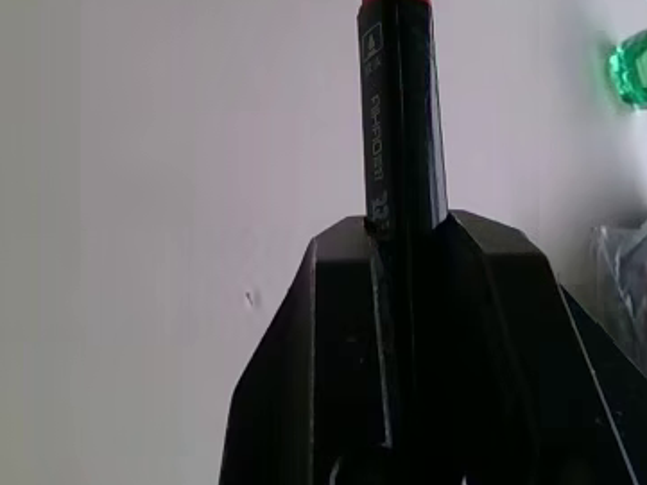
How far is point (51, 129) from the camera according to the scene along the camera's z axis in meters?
0.187

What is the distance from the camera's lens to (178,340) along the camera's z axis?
0.203m

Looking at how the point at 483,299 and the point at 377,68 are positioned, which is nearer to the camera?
the point at 483,299

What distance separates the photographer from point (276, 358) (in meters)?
0.068

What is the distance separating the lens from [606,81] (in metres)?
0.486

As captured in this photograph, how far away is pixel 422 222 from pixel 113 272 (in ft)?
0.412

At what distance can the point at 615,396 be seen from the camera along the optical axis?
63mm

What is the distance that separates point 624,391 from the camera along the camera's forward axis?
64 mm

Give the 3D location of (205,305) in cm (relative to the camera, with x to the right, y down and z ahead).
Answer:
(-3.5, 1.9, 21.2)

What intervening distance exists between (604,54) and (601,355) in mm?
479

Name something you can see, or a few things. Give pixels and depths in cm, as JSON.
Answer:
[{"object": "marker", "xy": [396, 120], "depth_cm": 9.1}]

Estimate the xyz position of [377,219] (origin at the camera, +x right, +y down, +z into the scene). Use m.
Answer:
(0.007, -0.003, 0.090)

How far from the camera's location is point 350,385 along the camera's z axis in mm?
62

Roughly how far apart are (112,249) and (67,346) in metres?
0.029

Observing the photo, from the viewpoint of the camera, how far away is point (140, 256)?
199 millimetres

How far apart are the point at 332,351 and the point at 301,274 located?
0.014 metres

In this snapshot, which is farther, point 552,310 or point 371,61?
point 371,61

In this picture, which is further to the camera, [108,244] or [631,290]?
[631,290]
